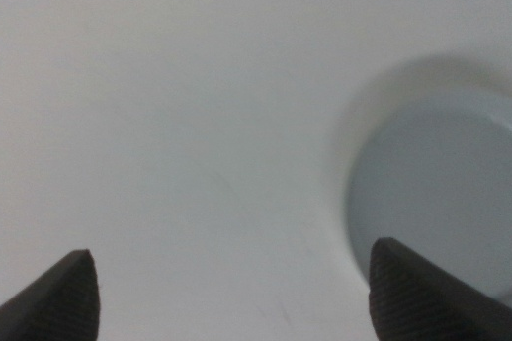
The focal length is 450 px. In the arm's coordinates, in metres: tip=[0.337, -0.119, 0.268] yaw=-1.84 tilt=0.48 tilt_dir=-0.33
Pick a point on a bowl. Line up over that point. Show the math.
Bowl: pixel (447, 199)
Going straight down, the gripper lands at: (226, 230)
Gap right in the picture: about 0.174 m
Gap up in the picture: about 0.017 m
Picture right, in the arm's axes = (cos(yaw), sin(yaw)) = (cos(-1.84), sin(-1.84)) = (-0.266, -0.964)
Picture up, in the arm's axes = (-sin(yaw), cos(yaw)) = (0.964, -0.266)
Move = gap right * picture right + gap up * picture up = 0.174 * (-0.266, -0.964) + 0.017 * (0.964, -0.266) = (-0.030, -0.172) m
Goal = tip + move = (0.337, -0.119) + (-0.030, -0.172) = (0.307, -0.291) m
Length of the move = sqrt((-0.030)^2 + (-0.172)^2) = 0.175 m
Already lined up (within 0.02 m)? 0.175 >= 0.02, so no
